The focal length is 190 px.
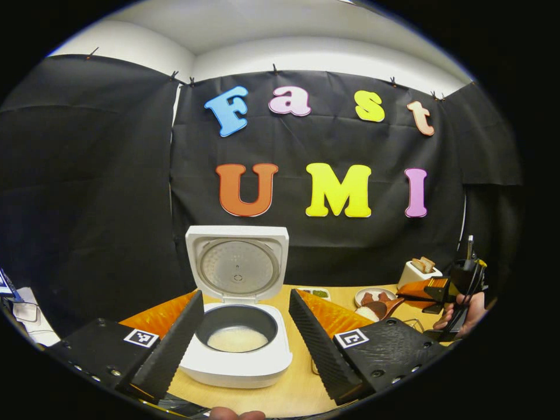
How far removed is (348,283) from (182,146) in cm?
121.7

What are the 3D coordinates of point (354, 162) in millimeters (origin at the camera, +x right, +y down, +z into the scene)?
(370, -260, 833)

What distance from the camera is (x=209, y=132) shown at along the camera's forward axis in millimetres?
865

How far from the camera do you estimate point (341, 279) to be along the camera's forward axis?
2.803 feet

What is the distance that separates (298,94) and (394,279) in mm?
1224

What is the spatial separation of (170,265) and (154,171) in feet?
1.892

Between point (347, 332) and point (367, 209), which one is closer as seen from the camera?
point (347, 332)

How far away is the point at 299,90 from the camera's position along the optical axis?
812mm

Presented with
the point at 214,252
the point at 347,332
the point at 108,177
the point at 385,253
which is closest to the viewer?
the point at 347,332

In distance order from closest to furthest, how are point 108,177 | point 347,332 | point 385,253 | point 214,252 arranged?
point 347,332 < point 214,252 < point 108,177 < point 385,253

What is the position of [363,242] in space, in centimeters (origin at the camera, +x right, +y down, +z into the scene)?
(41.6, 18.0, 84.4)

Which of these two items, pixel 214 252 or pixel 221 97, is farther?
pixel 221 97

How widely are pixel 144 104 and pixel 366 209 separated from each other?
1268mm

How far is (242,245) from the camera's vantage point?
0.374 metres

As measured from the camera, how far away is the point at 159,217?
79.1 centimetres

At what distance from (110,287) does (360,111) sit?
1540 millimetres

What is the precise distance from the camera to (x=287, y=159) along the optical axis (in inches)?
34.09

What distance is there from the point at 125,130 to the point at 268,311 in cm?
97.5

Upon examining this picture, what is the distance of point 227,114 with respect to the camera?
0.854m

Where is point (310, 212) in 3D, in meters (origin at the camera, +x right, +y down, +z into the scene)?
(0.145, 0.014, 0.868)

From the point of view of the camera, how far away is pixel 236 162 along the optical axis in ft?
2.866

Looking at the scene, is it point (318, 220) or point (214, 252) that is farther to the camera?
point (318, 220)

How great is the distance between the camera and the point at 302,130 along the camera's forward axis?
2.783ft
